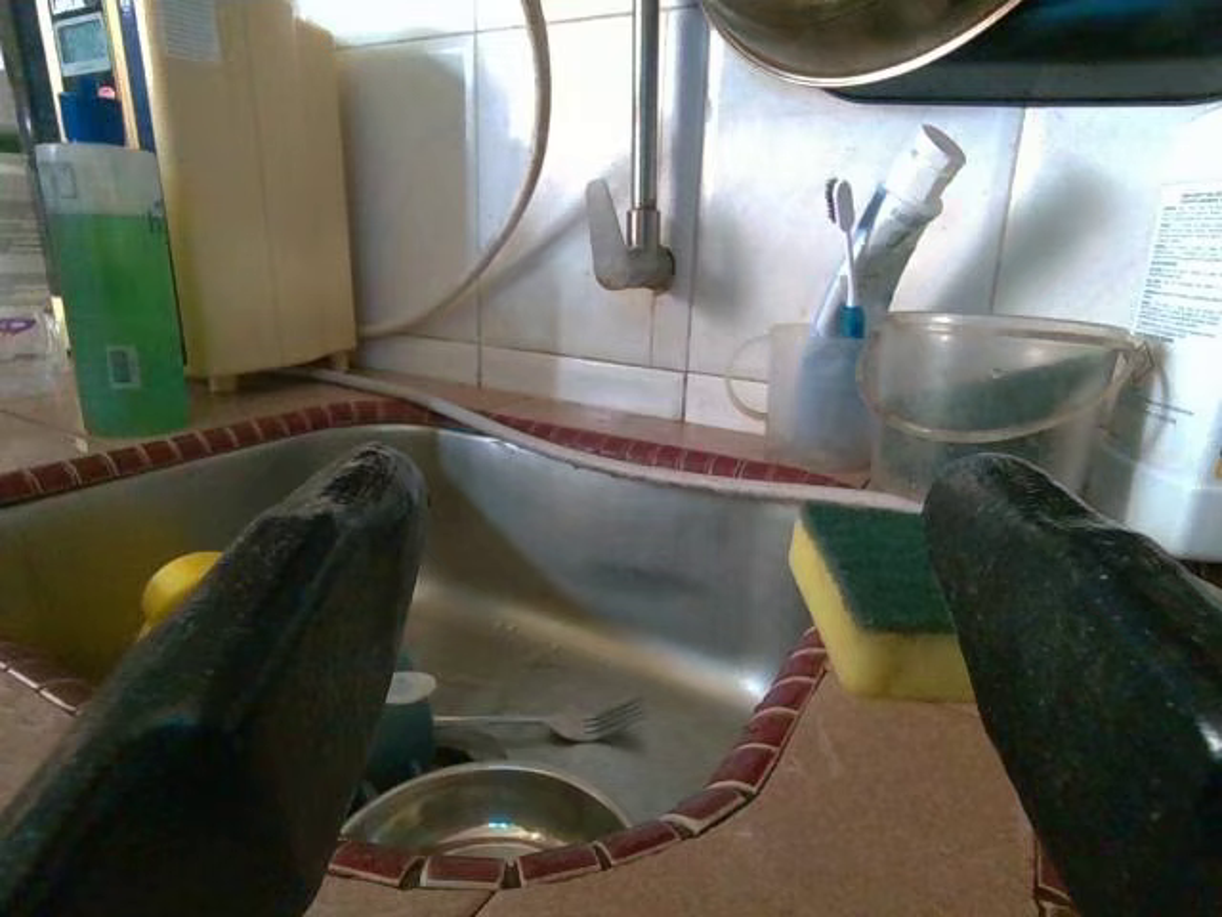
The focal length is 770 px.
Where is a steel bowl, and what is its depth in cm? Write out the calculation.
Position in the image: (506, 810)
Edge pixels: (359, 810), (619, 810)
Span in pixels = 619 - 359 = 260 px
Physical span: about 12.0 cm
Distance = focal length * physical span / span in pixels = 770 * 12.0 / 260 = 35.5 cm
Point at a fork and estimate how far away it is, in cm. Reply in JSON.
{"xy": [575, 725], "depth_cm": 46.7}
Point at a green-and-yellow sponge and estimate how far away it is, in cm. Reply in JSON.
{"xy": [860, 562], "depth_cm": 27.1}
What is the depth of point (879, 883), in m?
0.165
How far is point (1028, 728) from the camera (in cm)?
7.9
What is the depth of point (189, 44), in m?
0.506
